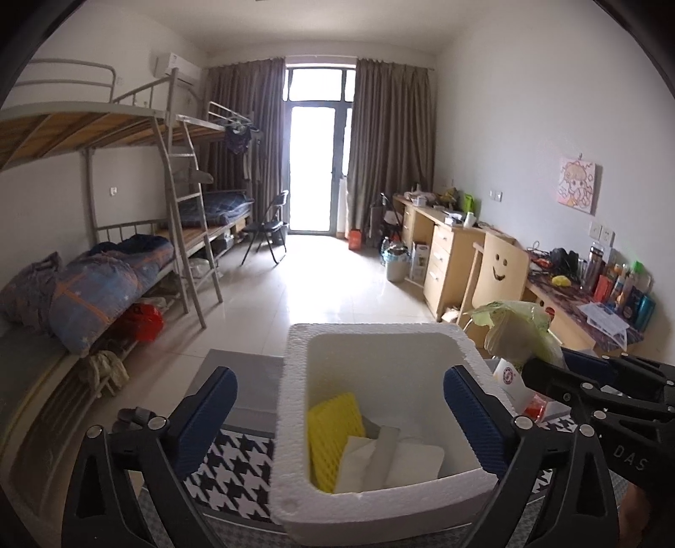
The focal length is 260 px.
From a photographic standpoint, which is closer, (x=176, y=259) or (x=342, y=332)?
(x=342, y=332)

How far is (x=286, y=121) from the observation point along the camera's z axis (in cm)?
292.7

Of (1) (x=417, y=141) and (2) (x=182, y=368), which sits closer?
(2) (x=182, y=368)

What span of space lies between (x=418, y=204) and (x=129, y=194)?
2.967 meters

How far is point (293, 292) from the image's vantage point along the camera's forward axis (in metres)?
2.201

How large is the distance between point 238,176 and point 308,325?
3616 millimetres

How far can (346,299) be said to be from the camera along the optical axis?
2.148 m

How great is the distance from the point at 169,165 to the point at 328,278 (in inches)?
67.51

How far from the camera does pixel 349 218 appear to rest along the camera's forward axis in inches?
135.59

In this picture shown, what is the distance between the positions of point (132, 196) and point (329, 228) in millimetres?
2699

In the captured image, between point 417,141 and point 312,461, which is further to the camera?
point 417,141

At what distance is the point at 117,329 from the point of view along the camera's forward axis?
3.979ft

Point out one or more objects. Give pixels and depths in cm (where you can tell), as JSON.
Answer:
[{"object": "yellow mesh sleeve", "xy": [333, 426]}, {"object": "green-and-white plastic pack", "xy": [519, 333], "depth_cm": 12.1}, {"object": "white foam box", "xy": [382, 504], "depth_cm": 9.9}]

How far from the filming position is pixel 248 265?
105.14 inches

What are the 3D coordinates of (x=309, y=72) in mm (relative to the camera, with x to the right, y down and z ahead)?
(-423, -3134, 2669)

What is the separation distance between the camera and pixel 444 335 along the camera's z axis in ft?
0.777

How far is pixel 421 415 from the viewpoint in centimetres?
26.4

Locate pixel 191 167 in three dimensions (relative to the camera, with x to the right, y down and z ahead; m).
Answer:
(-1.045, -0.894, 1.456)
